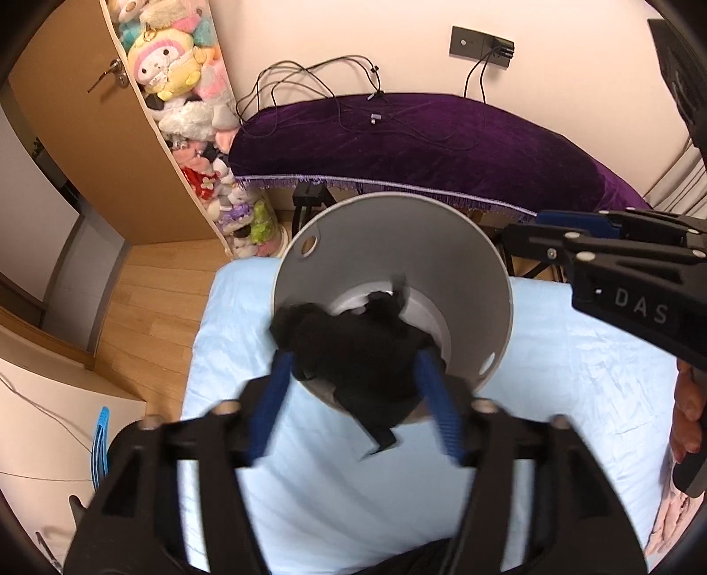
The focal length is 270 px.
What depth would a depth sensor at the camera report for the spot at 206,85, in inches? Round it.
15
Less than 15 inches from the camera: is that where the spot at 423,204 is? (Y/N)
Y
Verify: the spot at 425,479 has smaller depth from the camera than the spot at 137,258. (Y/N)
Y
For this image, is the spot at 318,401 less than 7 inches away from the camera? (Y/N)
N
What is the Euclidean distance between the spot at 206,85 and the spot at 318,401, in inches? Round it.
27
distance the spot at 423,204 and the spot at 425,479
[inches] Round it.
17
